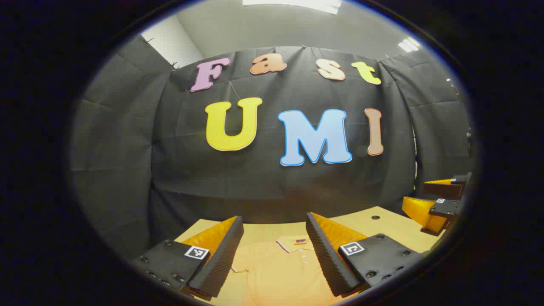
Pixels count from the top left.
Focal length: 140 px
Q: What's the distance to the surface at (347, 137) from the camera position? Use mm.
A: From where the picture was taken, the surface at (347, 137) is about 711 mm away.
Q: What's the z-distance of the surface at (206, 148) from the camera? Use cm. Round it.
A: The z-distance from the camera to the surface at (206, 148) is 75 cm.
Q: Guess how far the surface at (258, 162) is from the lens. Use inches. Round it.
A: The camera is separated from the surface at (258, 162) by 29 in.
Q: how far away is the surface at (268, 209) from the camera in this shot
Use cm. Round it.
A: The surface at (268, 209) is at a depth of 71 cm.
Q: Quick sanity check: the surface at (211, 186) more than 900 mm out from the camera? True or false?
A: false
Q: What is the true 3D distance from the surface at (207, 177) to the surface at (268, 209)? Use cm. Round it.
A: The vector from the surface at (207, 177) to the surface at (268, 209) has a length of 42 cm.
